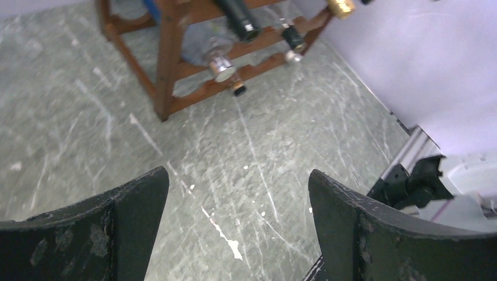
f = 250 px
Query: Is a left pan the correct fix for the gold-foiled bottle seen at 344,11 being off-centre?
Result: No
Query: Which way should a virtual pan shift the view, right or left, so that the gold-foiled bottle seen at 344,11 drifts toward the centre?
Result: Right
